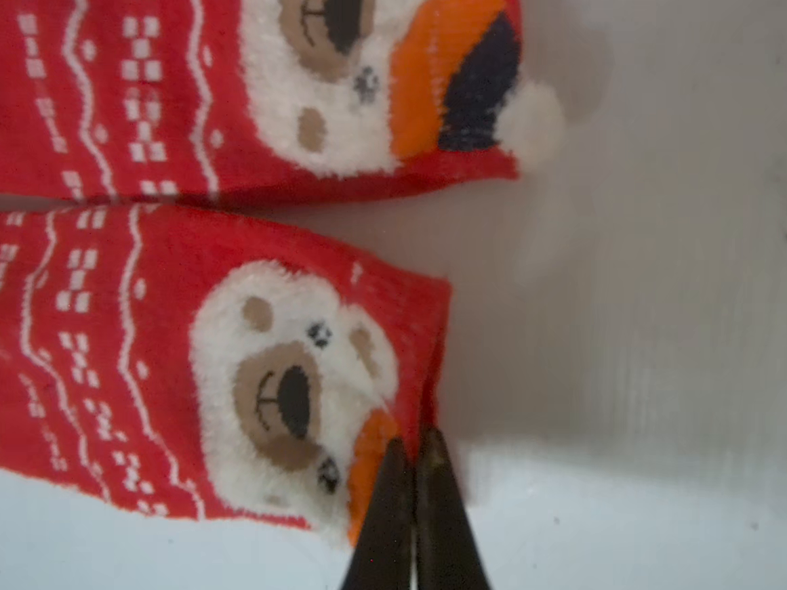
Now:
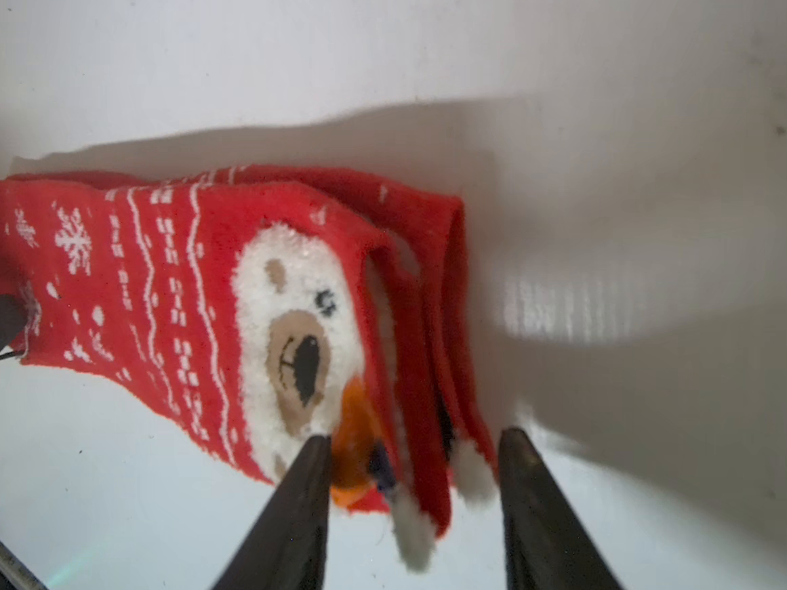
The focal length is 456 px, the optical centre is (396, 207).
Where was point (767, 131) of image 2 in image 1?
[772, 237]
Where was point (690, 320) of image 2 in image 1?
[701, 387]
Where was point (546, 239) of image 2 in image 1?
[581, 318]
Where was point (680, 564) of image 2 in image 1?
out of view
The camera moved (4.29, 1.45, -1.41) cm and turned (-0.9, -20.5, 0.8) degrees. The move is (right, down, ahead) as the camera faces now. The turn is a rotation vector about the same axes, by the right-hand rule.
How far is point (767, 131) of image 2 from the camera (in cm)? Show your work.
Match in image 1: (772, 237)
Lens distortion: small
With the camera's turn undone = (772, 237) rotated by (0.9, 20.5, -0.8) degrees = (1186, 234)
Parallax in x = 1186 − 767 = 419 px
Pixels from centre = 1186 − 396 = 790 px
Depth = (focal length × move right − pixels from centre × move ahead) ÷ parallax = (456 × 4.29 − 790 × (-1.41)) ÷ 419 = (1956.24 − (-1113.9)) ÷ 419 = 3070.14 ÷ 419 = 7.3 cm
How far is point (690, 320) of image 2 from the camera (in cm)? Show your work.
Match in image 1: (701, 387)
Lens distortion: small, but non-square pixels can throw off triangulation
Depth by eye ≈ 8.4 cm
